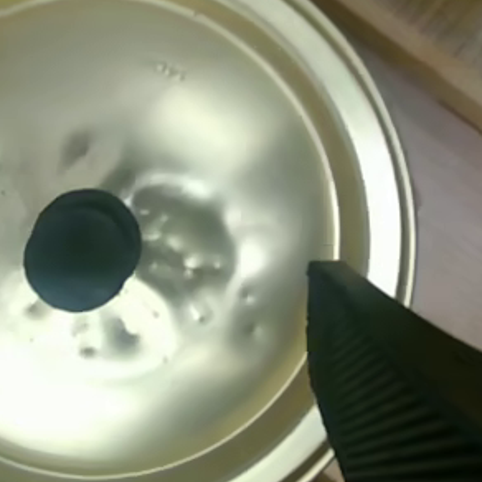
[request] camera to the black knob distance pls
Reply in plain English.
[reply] Around 14.1 cm.
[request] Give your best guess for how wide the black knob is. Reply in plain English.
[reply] Roughly 2.5 cm.
